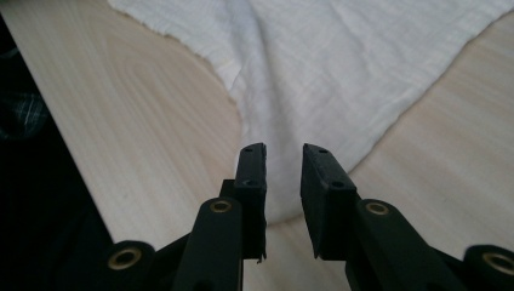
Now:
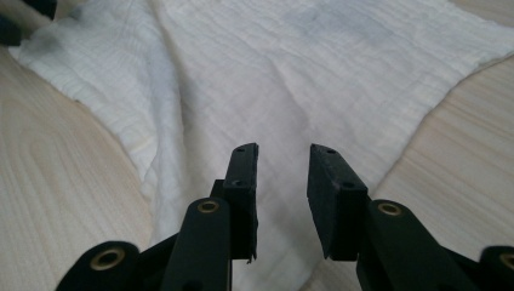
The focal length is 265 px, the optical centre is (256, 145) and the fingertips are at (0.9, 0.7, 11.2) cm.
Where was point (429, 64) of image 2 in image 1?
[473, 3]
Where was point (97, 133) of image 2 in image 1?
[186, 60]
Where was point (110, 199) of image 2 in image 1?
[204, 104]
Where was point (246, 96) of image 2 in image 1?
[309, 29]
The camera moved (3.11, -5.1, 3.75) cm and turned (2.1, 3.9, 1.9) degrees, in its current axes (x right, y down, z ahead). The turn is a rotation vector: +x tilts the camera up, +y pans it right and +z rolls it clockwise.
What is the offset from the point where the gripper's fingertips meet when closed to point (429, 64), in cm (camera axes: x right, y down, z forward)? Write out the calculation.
In image 1: (473, 3)
Lens distortion: small
With the camera's turn undone = (473, 3) rotated by (-2.1, -3.9, -1.9) degrees = (437, 16)
Shift in y = 16 - 64 = -48 px
Pixels from centre = 16 - 145 = -129 px
Depth = (focal length × move down - pixels from centre × move ahead) / shift = (265 × (-5.1) - (-129) × 3.75) / (-48) = (-1351.5 - (-483.75)) / (-48) = -867.75 / (-48) = 18.1 cm
Right of the camera = (x - centre x) × depth / focal length = (429 - 256) × 18.1 / 265 = 11.8 cm
Down from the camera = (y - centre y) × depth / focal length = (64 - 145) × 18.1 / 265 = -5.5 cm
Offset = (right, down, depth) - fingertips = (11.8, -5.5, 18.1) - (0.9, 0.7, 11.2) = (10.9, -6.2, 6.9) cm
Between the fingers? no
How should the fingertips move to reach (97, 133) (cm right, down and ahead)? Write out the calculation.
In image 1: (186, 60)
Lens distortion: small
With the camera's turn undone = (186, 60) rotated by (-2.1, -3.9, -1.9) degrees = (165, 72)
Shift in x = 165 - 97 = 68 px
Pixels from centre = 165 - 256 = -91 px
Depth = (focal length × move right - pixels from centre × move ahead) / shift = (265 × 3.11 - (-91) × 3.75) / 68 = (824.15 - (-341.25)) / 68 = 1165.4 / 68 = 17.1 cm
Right of the camera ≈ -10.4 cm
Down from the camera ≈ -0.7 cm
Offset = (right, down, depth) - fingertips = (-10.4, -0.7, 17.1) - (0.9, 0.7, 11.2) = (-11.3, -1.4, 5.9) cm
Between the fingers? no
